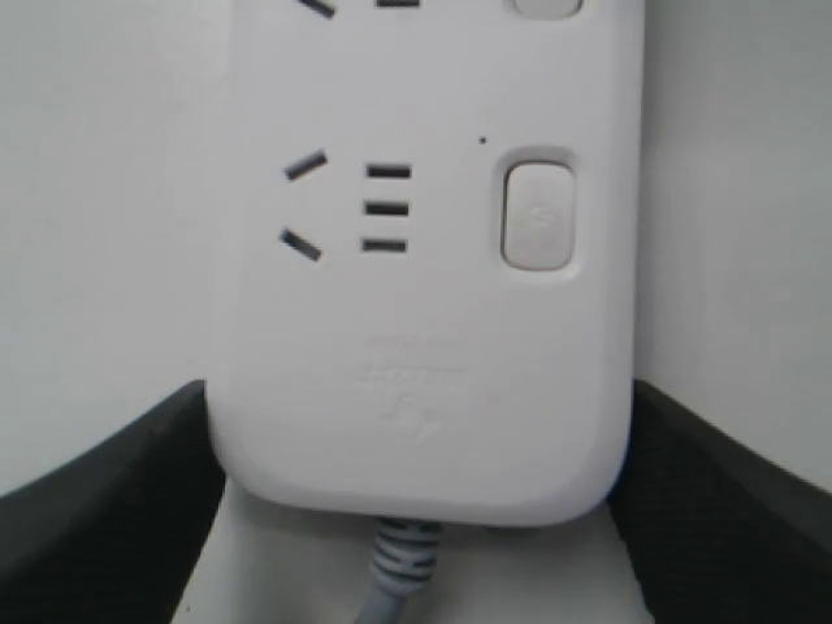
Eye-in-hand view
Given the wrist camera frame, should the end effector be moved up or down to point directly at the power strip seen at [423, 360]?
up

